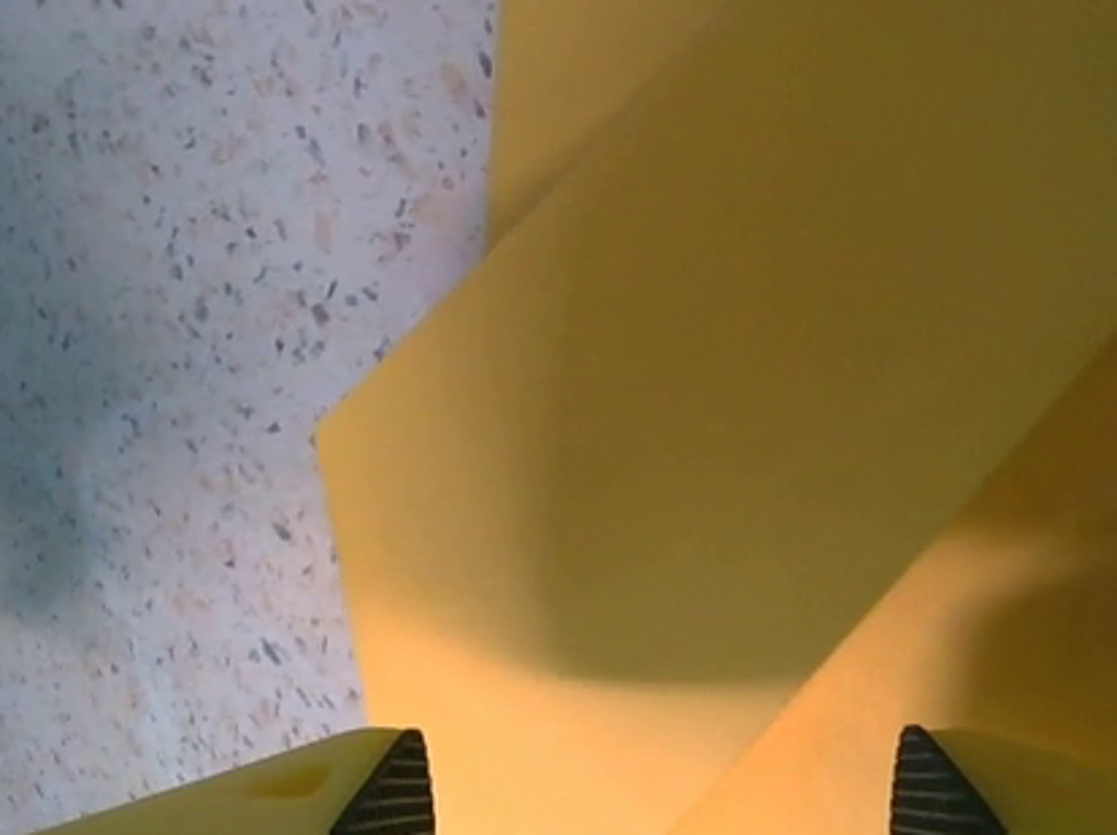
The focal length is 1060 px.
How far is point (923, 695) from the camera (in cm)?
9.7
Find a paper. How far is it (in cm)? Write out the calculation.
Pixel: (658, 452)
Opposite edges: (642, 96), (1020, 436)
Size in the image = √((1020 - 642)² + (436 - 96)²) = 508 px
Actual size ≈ 4.2 cm
Depth = focal length · actual size / size in the image = 1060 · 4.2 / 508 = 8.8 cm
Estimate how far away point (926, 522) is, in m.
0.09
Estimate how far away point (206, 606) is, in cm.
18.4
